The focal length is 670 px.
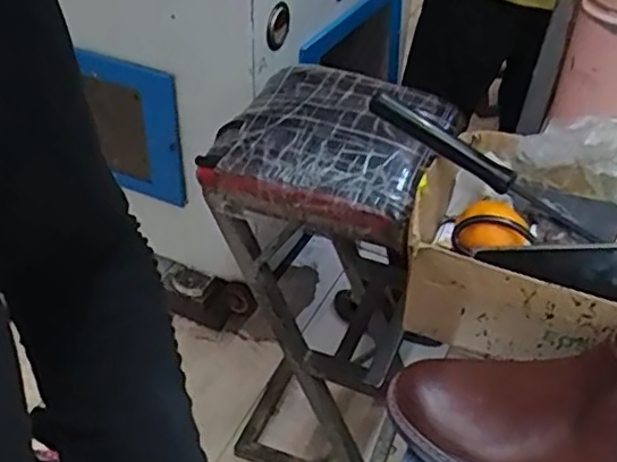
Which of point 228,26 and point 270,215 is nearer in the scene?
point 270,215

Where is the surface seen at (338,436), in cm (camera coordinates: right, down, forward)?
(5.2, 35.4, 115.8)

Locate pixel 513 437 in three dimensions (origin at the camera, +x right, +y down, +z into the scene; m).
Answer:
(0.142, 0.144, 0.468)

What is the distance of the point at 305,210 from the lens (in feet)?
2.804

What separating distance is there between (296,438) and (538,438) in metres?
0.979

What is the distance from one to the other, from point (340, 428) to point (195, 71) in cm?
68.4

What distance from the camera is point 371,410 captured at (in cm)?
137.3

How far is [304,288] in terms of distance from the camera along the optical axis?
1688 mm

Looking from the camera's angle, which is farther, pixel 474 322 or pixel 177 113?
pixel 177 113

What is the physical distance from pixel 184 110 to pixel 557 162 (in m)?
0.832

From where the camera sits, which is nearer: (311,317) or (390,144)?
(390,144)

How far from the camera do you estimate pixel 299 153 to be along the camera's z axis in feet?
2.840

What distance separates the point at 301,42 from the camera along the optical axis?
130.2cm

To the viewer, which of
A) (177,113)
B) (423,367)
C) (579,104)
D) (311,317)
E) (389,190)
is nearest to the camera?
(423,367)

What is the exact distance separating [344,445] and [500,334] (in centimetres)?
69.5

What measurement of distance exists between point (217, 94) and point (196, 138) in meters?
0.115

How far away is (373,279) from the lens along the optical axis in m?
1.234

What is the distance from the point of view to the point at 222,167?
2.850ft

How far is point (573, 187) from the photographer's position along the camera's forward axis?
2.059 ft

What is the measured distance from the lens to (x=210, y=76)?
3.981 feet

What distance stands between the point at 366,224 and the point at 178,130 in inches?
24.94

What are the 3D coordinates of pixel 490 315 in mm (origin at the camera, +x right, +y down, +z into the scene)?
(147, 68, 543)

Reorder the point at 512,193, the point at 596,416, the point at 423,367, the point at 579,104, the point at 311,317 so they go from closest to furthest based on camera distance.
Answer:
1. the point at 596,416
2. the point at 423,367
3. the point at 512,193
4. the point at 579,104
5. the point at 311,317
